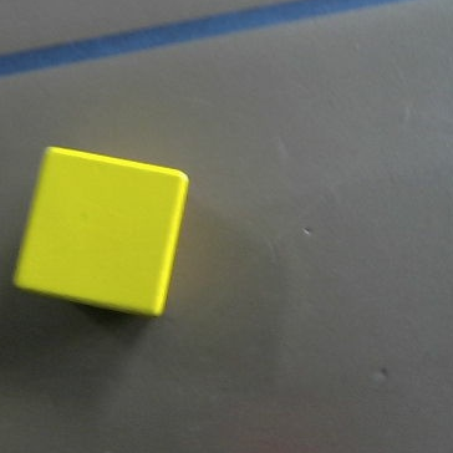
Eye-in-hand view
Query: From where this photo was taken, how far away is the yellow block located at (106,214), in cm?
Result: 19.2cm
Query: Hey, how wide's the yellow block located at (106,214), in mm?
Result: 49mm
